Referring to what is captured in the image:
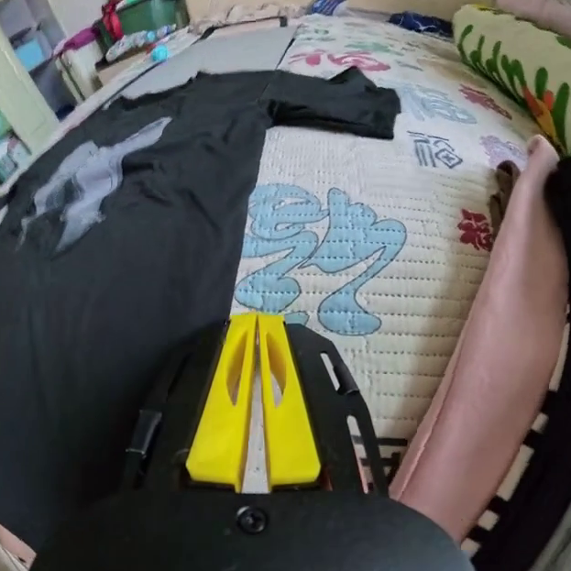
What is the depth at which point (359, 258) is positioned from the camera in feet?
0.83

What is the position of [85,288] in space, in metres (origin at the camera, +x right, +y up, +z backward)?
(-0.235, 0.004, -0.249)

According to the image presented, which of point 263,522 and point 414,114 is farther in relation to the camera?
point 414,114

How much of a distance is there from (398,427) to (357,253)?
16.4 cm

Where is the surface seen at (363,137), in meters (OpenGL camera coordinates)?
(0.119, 0.220, -0.350)

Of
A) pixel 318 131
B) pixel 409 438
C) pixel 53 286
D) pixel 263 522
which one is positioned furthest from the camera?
pixel 318 131

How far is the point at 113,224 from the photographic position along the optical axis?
292 millimetres

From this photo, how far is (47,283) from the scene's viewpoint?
0.854 feet

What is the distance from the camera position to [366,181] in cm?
30.4

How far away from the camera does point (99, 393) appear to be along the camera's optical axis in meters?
0.19

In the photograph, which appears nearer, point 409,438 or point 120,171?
point 409,438

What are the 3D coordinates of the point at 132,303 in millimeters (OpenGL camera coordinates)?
(-156, -15, -235)

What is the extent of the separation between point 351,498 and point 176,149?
439 millimetres

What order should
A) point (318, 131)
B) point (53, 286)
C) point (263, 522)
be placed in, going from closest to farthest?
1. point (263, 522)
2. point (53, 286)
3. point (318, 131)

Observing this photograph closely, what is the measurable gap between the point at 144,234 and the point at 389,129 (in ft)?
1.21

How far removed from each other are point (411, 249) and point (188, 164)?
0.991 ft

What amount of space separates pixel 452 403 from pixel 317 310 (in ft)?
0.44

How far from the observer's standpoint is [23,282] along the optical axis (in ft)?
0.88

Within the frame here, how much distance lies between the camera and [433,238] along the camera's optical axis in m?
0.26

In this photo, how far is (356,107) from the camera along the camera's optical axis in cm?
36.2

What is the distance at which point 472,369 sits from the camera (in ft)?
0.51

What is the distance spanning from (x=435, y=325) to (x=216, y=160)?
1.072ft
